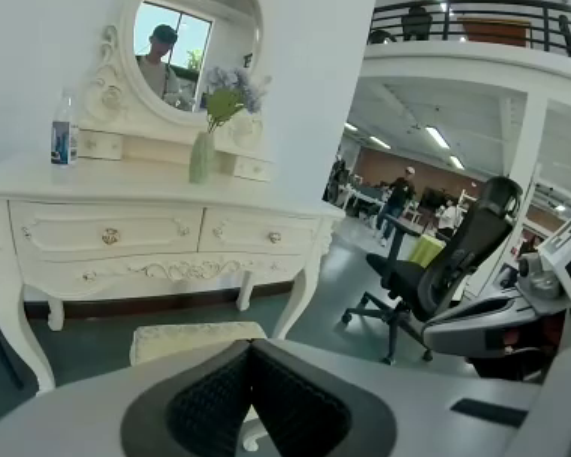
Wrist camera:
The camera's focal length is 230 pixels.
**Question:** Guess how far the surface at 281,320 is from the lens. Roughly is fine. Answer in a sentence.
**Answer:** The camera's distance to the surface at 281,320 comes out to 92 cm.

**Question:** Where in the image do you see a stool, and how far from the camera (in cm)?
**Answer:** 197,337, 49 cm

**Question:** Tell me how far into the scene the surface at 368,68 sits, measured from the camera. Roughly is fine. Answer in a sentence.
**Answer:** From where the picture was taken, the surface at 368,68 is about 280 cm away.

